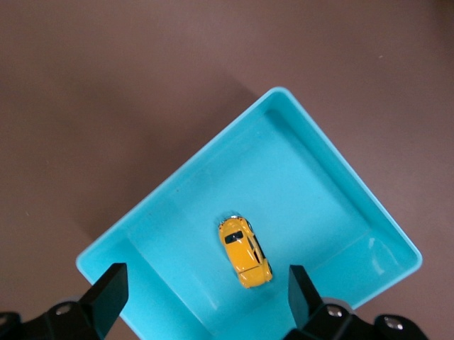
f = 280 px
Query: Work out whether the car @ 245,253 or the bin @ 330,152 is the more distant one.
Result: car
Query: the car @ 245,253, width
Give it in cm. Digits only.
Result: 4.5
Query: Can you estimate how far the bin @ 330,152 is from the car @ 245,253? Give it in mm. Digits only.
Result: 175
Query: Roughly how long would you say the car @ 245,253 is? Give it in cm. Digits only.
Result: 10.3
